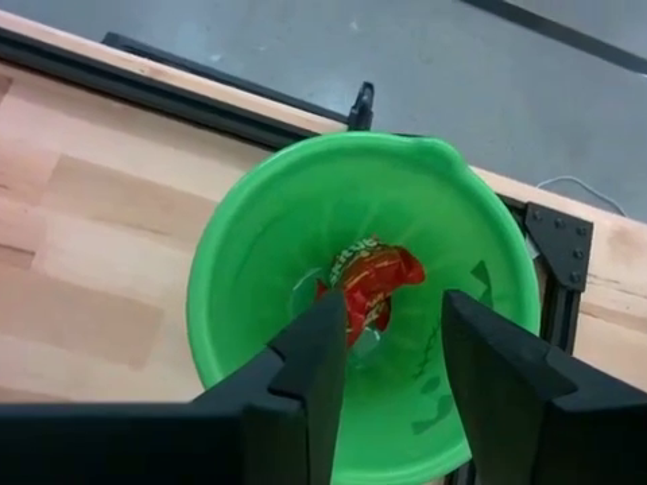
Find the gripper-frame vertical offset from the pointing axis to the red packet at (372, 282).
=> Down 0.07m.
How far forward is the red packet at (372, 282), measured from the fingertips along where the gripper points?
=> Approximately 0.16m.
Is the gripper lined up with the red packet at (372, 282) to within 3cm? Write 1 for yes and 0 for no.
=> 0
